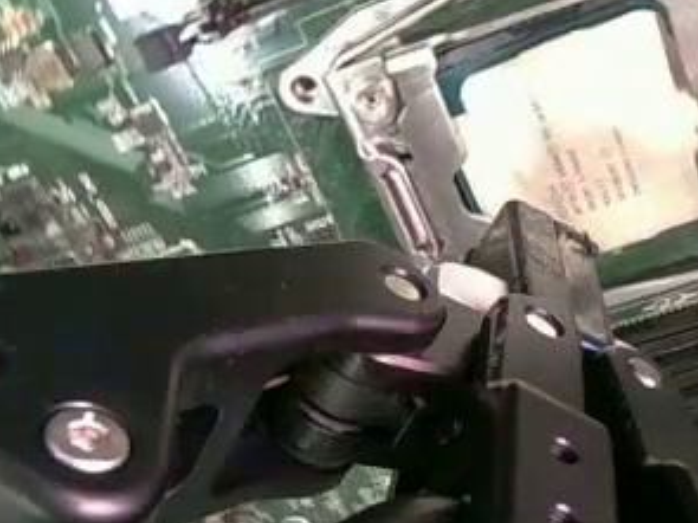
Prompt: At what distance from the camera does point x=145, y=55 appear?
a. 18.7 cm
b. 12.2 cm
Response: a.

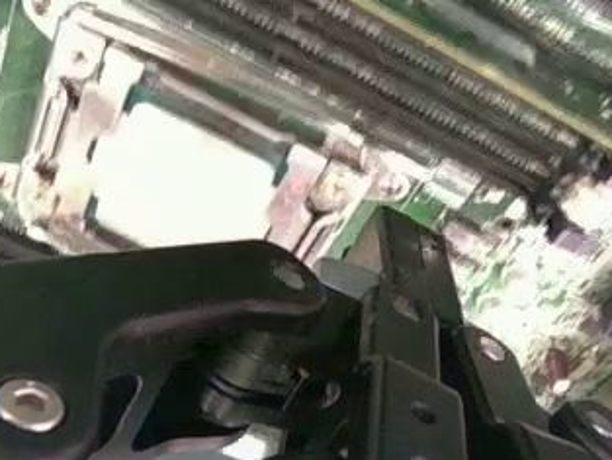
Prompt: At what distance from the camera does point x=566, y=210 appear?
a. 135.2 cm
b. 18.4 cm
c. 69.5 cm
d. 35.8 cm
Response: b.

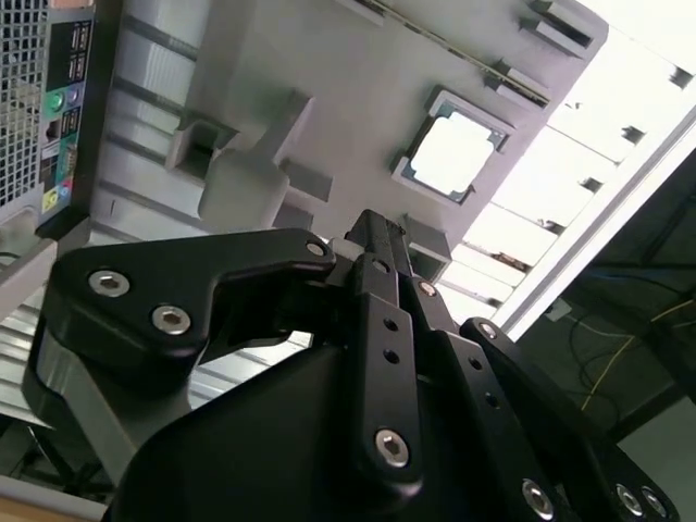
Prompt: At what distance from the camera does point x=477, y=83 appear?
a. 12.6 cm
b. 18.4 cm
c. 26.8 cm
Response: c.

